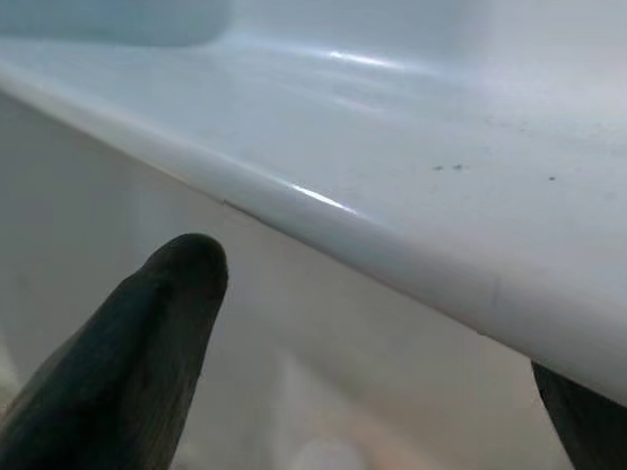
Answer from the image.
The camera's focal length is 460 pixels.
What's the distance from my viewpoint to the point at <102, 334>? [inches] 2.5 inches
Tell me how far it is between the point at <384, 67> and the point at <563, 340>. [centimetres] 9.0 centimetres
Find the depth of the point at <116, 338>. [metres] 0.064 metres
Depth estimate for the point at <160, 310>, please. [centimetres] 7.1 centimetres
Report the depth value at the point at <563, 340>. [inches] 2.4 inches
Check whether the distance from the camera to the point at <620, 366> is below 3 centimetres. No
